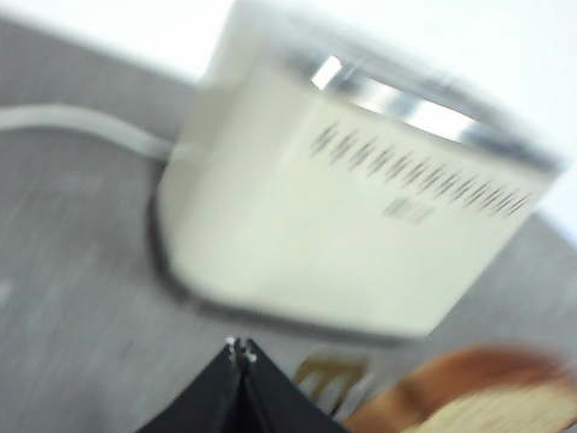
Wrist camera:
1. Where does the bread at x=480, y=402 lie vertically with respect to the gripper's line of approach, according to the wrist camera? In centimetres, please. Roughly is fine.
Down by 6 cm.
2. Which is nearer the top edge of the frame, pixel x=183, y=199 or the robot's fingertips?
Pixel x=183, y=199.
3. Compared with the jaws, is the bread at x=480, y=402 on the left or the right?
Right.
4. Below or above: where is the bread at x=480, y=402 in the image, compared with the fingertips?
Below.
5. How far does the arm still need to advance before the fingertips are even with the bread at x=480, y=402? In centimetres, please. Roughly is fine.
6 cm.
